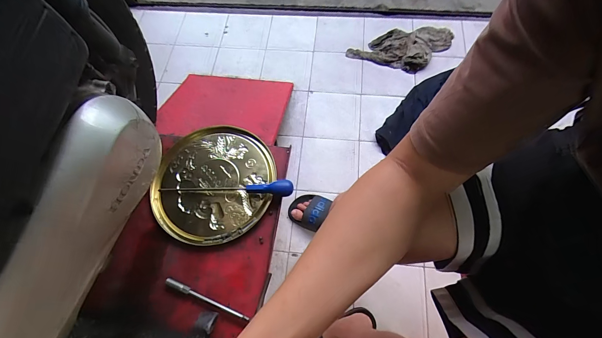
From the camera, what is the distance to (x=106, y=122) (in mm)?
311

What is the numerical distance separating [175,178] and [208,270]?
0.208 m

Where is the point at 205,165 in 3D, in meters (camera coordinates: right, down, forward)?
(-0.209, -0.008, 0.625)

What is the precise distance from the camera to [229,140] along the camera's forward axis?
0.642 metres

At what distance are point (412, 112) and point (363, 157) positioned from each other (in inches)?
9.09

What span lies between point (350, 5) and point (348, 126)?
0.694m

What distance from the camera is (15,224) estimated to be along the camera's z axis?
24.7 cm

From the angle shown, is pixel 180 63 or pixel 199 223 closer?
pixel 199 223

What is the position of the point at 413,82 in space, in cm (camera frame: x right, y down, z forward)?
(42.0, -32.2, 105.9)

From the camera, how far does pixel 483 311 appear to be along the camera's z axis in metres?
0.396

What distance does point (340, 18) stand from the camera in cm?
125.6

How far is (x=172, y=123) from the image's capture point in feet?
3.080

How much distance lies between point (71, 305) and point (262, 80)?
38.51 inches

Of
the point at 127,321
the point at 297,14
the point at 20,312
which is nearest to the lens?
the point at 20,312

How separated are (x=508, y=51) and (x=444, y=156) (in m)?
0.096

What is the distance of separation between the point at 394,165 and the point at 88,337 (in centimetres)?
60.4

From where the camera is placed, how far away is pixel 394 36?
1.141 meters

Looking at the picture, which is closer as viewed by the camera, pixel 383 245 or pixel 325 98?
pixel 383 245

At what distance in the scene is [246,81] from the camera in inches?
43.87

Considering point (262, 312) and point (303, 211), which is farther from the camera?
point (303, 211)

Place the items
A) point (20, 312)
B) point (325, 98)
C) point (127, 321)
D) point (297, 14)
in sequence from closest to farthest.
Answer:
point (20, 312), point (127, 321), point (325, 98), point (297, 14)

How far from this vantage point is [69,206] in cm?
27.8

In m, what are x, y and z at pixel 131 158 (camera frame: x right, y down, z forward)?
(-0.199, -0.013, 0.335)
